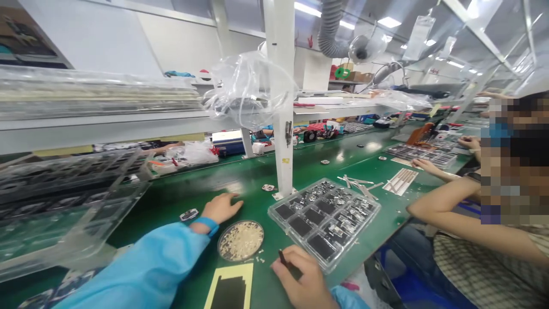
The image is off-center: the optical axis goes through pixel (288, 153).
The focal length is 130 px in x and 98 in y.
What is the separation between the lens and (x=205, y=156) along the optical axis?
0.742m

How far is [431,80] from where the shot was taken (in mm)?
1540

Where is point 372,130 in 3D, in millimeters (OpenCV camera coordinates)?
(951, -344, 1513)

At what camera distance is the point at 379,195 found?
0.530 m

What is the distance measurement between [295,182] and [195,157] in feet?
1.873

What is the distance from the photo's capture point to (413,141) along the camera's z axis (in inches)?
38.55

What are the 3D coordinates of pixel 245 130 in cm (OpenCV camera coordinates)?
(-23.8, -16.4, 73.3)

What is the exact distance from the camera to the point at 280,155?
1.284 feet

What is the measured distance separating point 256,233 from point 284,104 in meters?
0.460

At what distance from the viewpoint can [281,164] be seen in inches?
16.20

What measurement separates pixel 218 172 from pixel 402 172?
3.291ft

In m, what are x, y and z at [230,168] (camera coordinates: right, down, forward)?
(-0.352, 0.124, 0.808)

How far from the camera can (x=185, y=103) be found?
24.2 cm

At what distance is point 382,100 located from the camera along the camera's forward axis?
53.6 centimetres

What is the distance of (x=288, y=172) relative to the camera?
1.449 feet

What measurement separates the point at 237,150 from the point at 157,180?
0.448 meters

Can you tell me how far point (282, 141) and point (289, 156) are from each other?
0.243 ft
